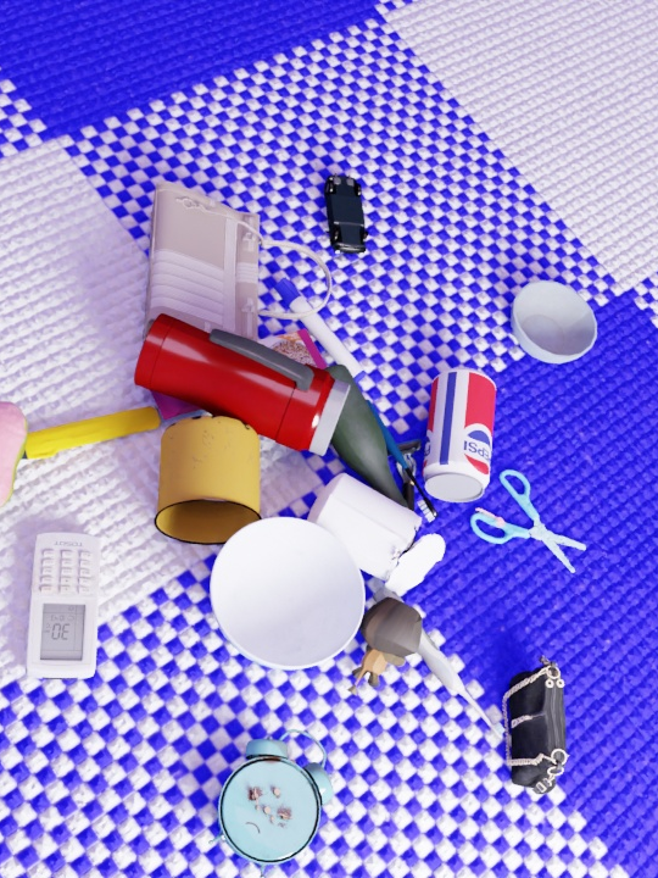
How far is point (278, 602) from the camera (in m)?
1.011
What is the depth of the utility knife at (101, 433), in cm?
111.5
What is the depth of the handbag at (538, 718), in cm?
106.8
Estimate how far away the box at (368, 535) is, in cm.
109.8
